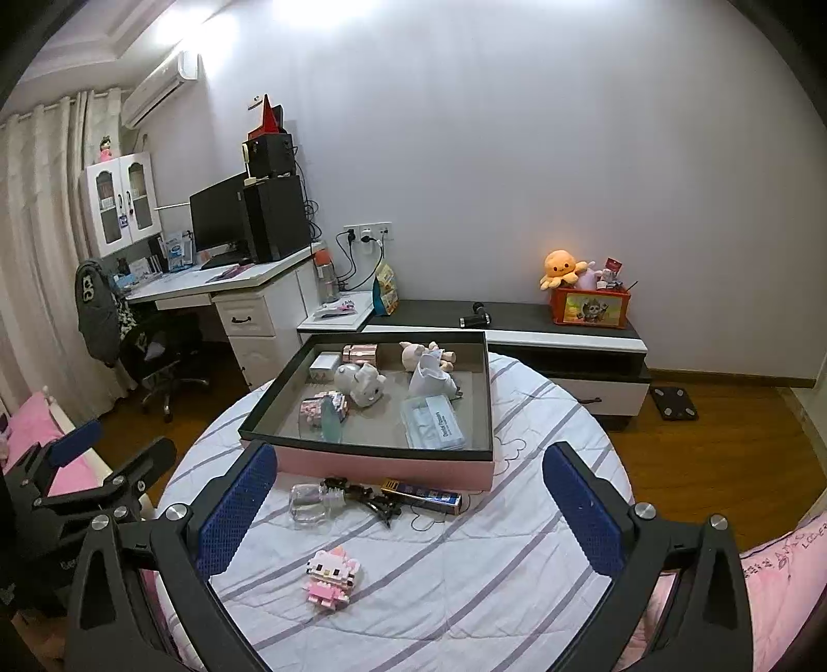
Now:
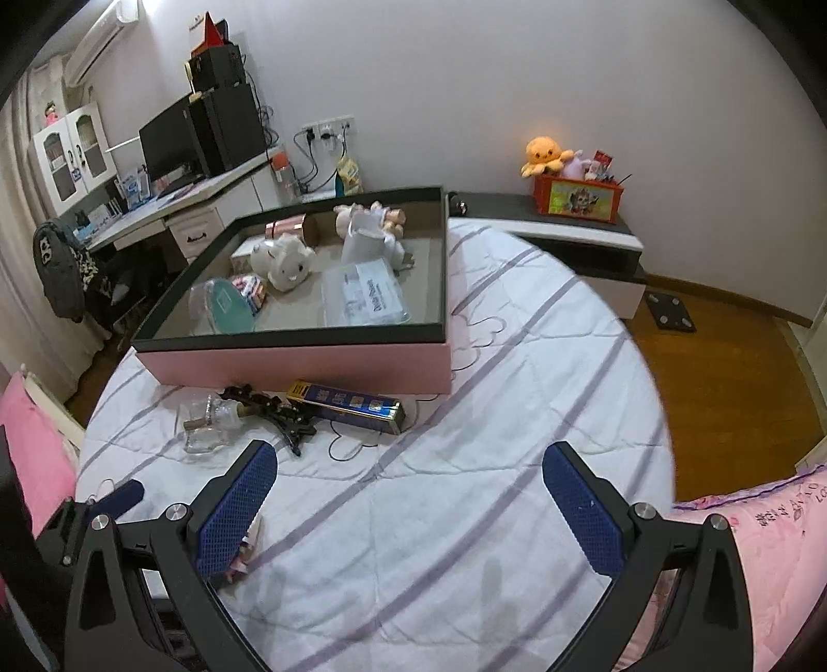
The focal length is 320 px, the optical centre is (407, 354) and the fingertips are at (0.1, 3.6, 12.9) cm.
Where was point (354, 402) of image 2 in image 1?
[431, 494]
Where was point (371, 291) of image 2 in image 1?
[439, 421]
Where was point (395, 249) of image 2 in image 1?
[451, 386]
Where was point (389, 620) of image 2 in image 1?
[454, 624]
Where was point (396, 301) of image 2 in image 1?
[457, 430]
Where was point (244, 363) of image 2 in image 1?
[343, 463]
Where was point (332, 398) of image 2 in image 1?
[416, 491]
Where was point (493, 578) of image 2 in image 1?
[517, 597]
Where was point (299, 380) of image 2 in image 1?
[388, 478]
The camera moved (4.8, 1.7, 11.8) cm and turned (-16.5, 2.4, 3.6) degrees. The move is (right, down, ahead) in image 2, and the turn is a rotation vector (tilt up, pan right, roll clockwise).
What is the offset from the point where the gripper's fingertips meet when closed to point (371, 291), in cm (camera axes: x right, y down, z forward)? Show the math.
Match in image 1: (439, 421)
Lens distortion: small
With the camera's turn undone = (439, 421) rotated by (16.5, -2.4, -3.6) degrees = (426, 326)
Disparity in x = 426 - 371 = 55 px
Pixels from centre = 426 - 407 = 19 px
Depth = (focal length · move right - pixels from centre · move ahead) / disparity = (320 · 4.8 - 19 · 11.8) / 55 = (1536 - 224.2) / 55 = 1311.8 / 55 = 23.9 cm
Right of the camera = (x - centre x) · depth / focal length = (371 - 407) · 23.9 / 320 = -2.7 cm
Down from the camera = (y - centre y) · depth / focal length = (291 - 354) · 23.9 / 320 = -4.7 cm
From the fingertips = (right, down, depth) - fingertips = (-2.7, -4.7, 23.9) - (0.1, 3.6, 12.9) = (-2.8, -8.3, 11.0) cm
Between the fingers? no
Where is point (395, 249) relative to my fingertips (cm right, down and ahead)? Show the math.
Match in image 1: (451, 386)
Lens distortion: small
With the camera's turn undone = (451, 386) rotated by (16.5, -2.4, -3.6) degrees = (437, 291)
Disparity in x = 437 - 395 = 42 px
Pixels from centre = 437 - 407 = 30 px
Depth = (focal length · move right - pixels from centre · move ahead) / disparity = (320 · 4.8 - 30 · 11.8) / 42 = (1536 - 354) / 42 = 1182 / 42 = 28.1 cm
Right of the camera ≈ -1.2 cm
Down from the camera ≈ -9.6 cm
From the fingertips = (right, down, depth) - fingertips = (-1.2, -9.6, 28.1) - (0.1, 3.6, 12.9) = (-1.3, -13.2, 15.2) cm
Between the fingers? no
